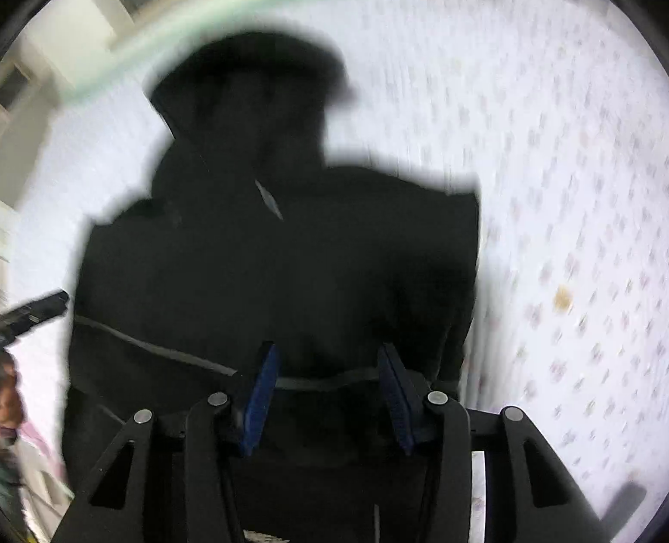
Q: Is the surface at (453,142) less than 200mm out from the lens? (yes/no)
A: No
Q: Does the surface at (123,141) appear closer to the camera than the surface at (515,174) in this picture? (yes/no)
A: No
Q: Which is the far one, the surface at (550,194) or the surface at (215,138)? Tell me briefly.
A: Looks like the surface at (215,138).
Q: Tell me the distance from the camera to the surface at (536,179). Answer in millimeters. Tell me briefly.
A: Roughly 245mm from the viewpoint.
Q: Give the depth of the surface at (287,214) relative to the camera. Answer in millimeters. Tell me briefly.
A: 274mm from the camera.
